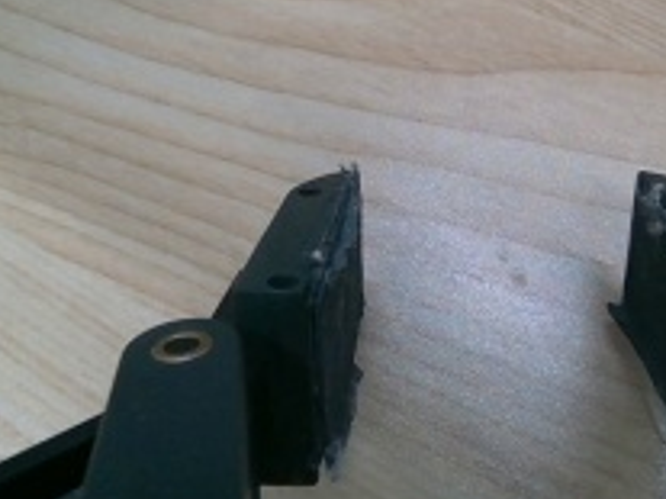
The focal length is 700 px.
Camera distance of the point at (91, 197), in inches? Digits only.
5.0

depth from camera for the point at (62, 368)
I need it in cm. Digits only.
11.4

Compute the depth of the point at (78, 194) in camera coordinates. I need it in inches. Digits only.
5.0

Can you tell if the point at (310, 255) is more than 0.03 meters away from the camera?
yes

